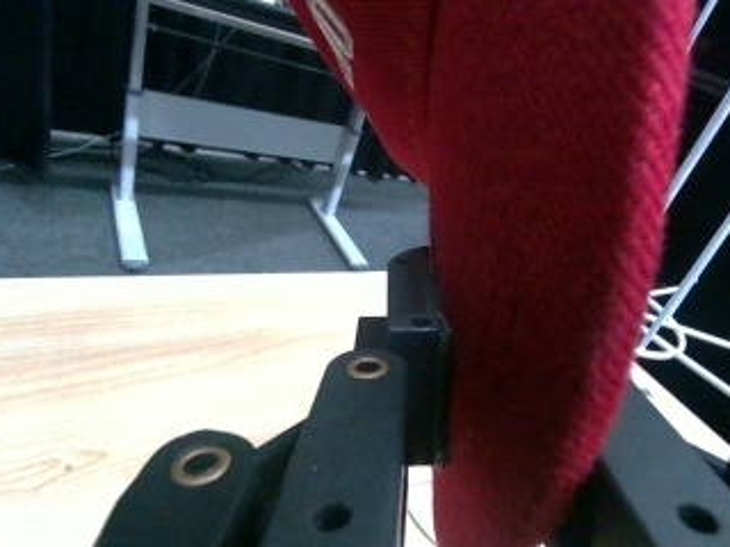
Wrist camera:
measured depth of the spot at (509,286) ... 64 mm.
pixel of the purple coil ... Can't see any purple coil.
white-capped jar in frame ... No.
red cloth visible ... Yes.
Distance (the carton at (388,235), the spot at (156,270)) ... Not in frame.
